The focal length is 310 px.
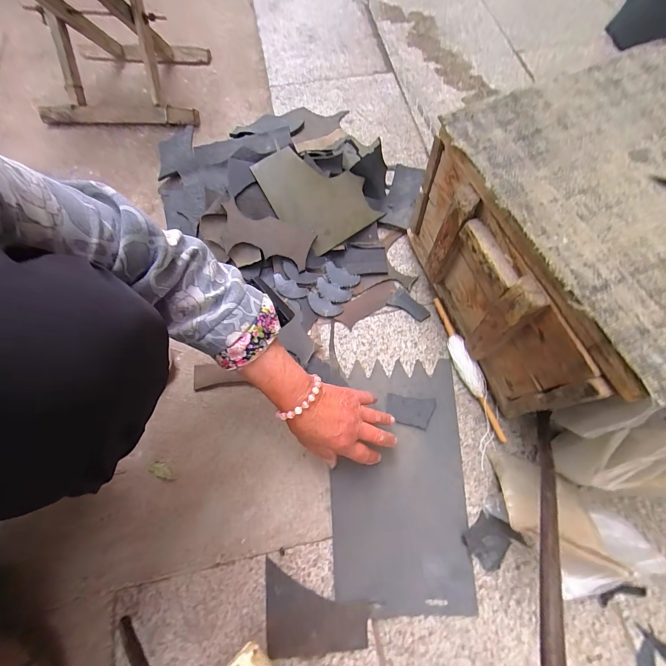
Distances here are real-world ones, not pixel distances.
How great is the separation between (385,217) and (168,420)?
1.667 ft

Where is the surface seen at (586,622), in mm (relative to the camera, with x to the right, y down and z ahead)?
(315, 359, 378)

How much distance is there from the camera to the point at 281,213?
53.1 cm

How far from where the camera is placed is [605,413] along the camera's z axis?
364 millimetres

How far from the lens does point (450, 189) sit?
393 millimetres

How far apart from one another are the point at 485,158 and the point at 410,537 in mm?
472

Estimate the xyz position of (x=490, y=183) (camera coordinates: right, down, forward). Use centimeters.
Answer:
(16.2, -15.3, 31.3)

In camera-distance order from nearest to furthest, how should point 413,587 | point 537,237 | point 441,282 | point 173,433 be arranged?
1. point 537,237
2. point 413,587
3. point 173,433
4. point 441,282

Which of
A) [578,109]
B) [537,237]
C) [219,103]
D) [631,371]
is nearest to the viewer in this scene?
[631,371]

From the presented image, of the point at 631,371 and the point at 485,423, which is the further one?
the point at 485,423

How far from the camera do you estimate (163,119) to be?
2.227 ft

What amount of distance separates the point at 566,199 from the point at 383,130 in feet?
1.78

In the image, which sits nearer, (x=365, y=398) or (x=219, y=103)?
(x=365, y=398)

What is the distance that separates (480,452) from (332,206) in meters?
0.47

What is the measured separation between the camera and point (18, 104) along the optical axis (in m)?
0.68

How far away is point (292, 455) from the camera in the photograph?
434 mm

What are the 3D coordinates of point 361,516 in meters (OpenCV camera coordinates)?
(0.039, 0.249, 0.414)

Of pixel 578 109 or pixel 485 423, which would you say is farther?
pixel 485 423

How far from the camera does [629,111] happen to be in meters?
0.34

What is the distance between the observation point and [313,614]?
1.222ft

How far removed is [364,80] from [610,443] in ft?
3.05

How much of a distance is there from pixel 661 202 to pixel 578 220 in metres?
0.09

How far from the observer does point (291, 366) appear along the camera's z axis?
35.1 centimetres
